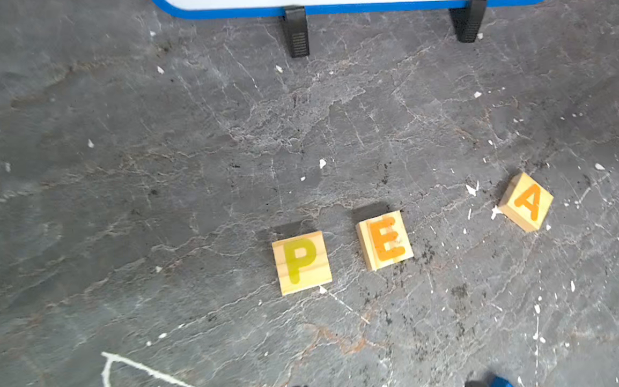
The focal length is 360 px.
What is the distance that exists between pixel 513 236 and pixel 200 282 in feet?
0.698

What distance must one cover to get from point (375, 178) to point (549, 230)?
14.2 centimetres

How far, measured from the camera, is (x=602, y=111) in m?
0.274

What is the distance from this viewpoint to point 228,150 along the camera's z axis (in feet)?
0.803

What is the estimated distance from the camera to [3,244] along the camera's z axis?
8.91 inches

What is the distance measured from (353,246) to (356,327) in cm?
4.8

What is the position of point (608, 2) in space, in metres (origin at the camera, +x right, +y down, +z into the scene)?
(0.289, -0.175, 0.302)

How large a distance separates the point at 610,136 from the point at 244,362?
331 millimetres

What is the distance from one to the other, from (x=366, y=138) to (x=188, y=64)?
0.402 ft

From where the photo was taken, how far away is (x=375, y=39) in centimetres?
27.1

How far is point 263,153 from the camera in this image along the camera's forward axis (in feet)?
0.806

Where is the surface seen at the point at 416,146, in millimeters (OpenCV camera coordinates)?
(79, -32, 254)

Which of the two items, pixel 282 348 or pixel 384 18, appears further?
pixel 384 18

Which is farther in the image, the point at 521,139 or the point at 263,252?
the point at 521,139

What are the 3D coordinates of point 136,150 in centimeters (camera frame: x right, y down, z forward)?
(-9.9, -2.4, 24.2)

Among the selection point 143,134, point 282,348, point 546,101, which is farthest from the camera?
point 546,101

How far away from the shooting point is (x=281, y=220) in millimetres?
236

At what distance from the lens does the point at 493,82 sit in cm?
27.1

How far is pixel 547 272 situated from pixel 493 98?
0.441ft

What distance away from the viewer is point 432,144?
0.837 feet

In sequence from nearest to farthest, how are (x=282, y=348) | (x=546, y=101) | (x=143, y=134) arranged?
(x=282, y=348)
(x=143, y=134)
(x=546, y=101)

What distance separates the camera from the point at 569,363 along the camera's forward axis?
22.3 cm

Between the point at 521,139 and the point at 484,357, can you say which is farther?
the point at 521,139
